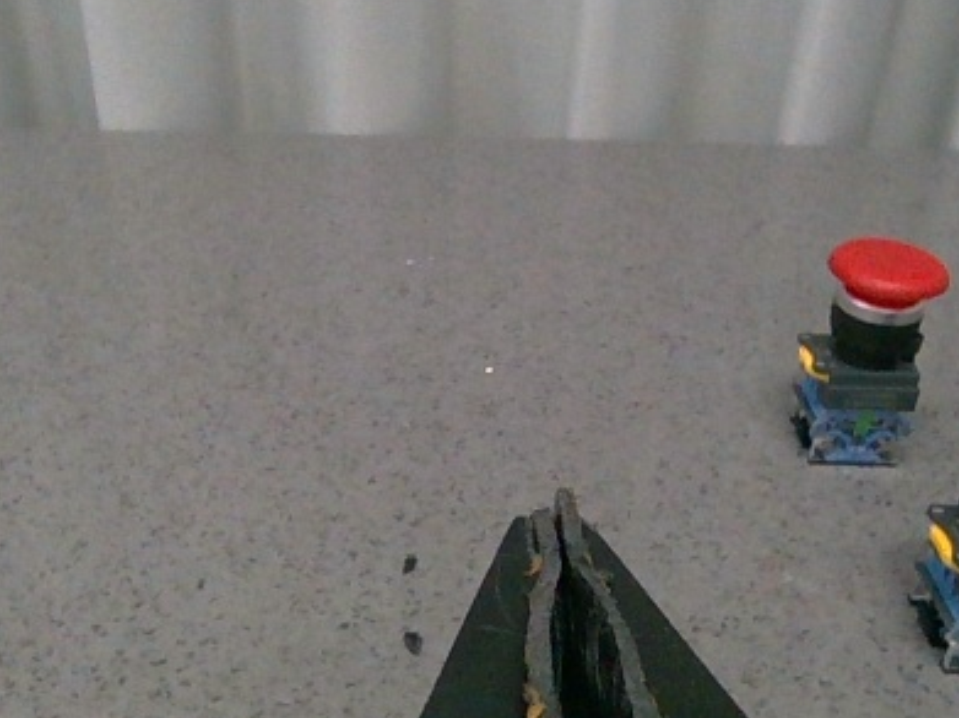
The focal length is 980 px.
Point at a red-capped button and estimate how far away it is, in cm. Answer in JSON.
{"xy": [889, 275], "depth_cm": 32.0}
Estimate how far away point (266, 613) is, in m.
0.289
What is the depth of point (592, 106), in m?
0.641
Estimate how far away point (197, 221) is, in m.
0.547
